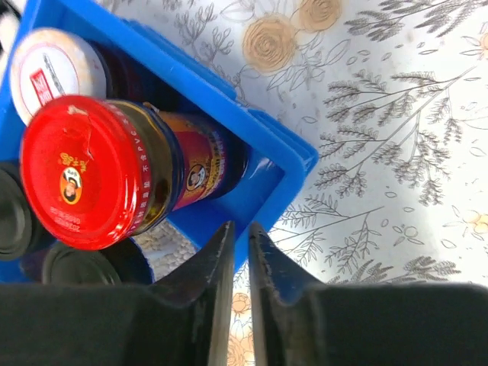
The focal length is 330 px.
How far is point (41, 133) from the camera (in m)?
0.14
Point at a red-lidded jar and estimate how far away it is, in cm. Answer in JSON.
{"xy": [123, 160], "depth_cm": 12.8}
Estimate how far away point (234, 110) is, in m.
0.17
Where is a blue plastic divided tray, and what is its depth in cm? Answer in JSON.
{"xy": [283, 160], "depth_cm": 17.0}
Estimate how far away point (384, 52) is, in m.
0.21
